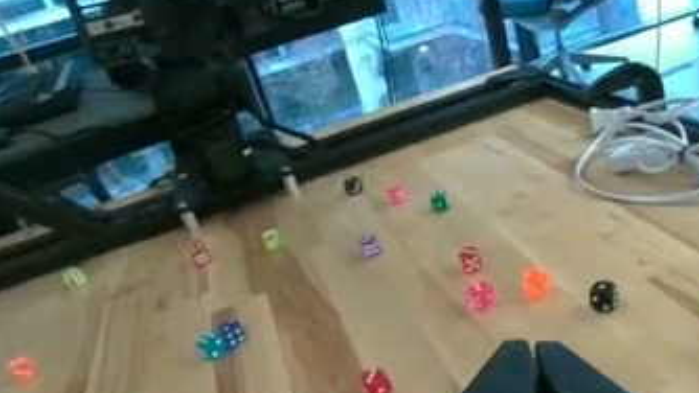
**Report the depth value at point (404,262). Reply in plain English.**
Its depth is about 20.5in.

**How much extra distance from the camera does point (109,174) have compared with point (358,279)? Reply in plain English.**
Point (109,174) sits 23.6in further back.

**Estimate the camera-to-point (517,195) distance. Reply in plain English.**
Around 22.2in.

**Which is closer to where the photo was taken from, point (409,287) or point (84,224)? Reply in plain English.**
Point (409,287) is the nearer one.

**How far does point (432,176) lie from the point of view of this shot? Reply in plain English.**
It's 26.1in away.

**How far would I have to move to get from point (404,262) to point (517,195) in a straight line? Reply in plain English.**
Estimated: 4.8in.

